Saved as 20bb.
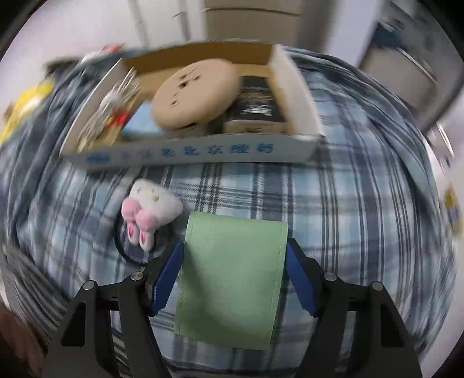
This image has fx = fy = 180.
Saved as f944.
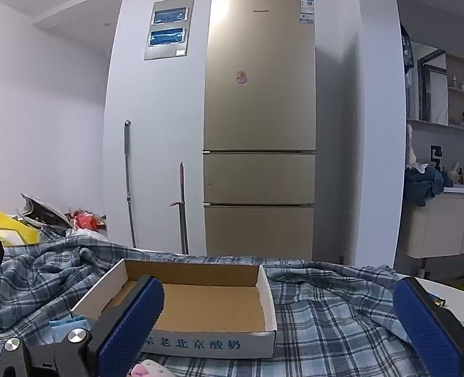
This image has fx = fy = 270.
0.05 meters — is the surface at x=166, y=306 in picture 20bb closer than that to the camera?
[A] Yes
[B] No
B
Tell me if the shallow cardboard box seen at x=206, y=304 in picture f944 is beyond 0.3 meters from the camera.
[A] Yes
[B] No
A
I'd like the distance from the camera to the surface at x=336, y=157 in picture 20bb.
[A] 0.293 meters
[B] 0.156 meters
B
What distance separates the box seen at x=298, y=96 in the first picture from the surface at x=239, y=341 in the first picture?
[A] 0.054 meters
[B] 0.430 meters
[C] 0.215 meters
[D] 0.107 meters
C
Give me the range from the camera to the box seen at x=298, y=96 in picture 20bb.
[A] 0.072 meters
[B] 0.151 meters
B
